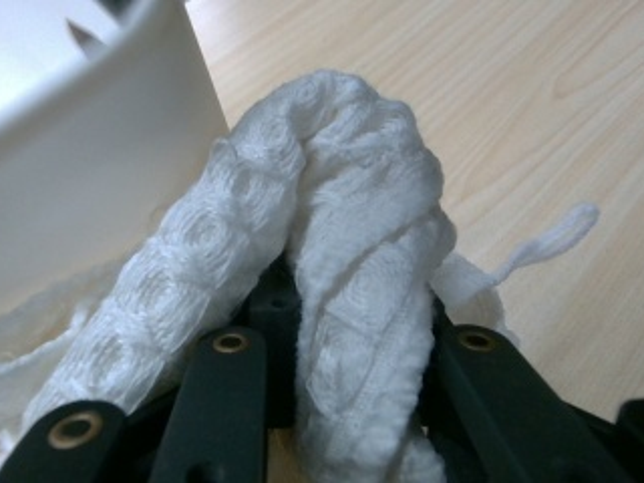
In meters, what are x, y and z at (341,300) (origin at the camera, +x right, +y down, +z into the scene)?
(0.003, 0.010, 0.074)

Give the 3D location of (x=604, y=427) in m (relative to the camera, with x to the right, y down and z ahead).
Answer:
(0.041, 0.027, 0.066)

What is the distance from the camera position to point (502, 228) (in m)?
0.209

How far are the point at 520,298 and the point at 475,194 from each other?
0.196ft

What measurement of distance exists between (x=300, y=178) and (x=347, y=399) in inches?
1.59

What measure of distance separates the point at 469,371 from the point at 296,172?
0.146 ft

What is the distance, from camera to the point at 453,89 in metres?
0.274

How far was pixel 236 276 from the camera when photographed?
79mm

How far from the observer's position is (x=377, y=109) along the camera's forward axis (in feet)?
0.280

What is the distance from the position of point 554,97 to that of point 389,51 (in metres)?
0.114

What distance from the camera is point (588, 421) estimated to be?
0.067 m

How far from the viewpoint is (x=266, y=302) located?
0.079 m

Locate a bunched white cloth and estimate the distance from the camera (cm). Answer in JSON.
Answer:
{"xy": [339, 230], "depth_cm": 7.8}

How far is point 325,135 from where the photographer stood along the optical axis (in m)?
0.083

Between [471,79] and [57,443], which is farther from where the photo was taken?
[471,79]

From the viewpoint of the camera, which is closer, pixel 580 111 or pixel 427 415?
pixel 427 415

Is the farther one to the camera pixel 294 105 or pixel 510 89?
pixel 510 89

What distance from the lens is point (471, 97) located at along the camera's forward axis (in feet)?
0.875
